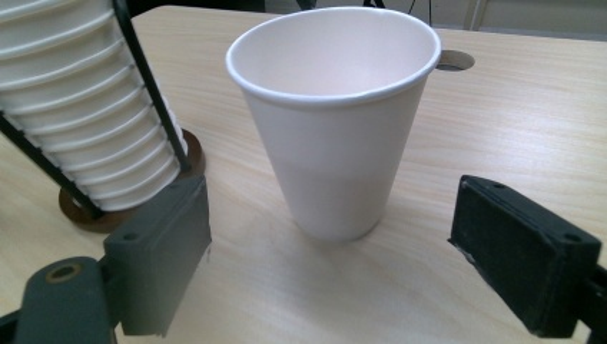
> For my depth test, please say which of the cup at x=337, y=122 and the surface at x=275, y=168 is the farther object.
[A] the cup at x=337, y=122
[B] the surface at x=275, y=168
B
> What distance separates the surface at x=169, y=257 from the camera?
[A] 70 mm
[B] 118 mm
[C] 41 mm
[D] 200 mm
A
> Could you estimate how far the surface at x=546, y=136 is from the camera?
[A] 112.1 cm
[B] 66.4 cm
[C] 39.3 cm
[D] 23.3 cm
D
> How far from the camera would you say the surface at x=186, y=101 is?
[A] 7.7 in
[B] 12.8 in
B
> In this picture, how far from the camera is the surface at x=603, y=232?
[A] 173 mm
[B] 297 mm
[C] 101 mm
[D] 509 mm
A
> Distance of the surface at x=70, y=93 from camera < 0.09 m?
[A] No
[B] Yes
A
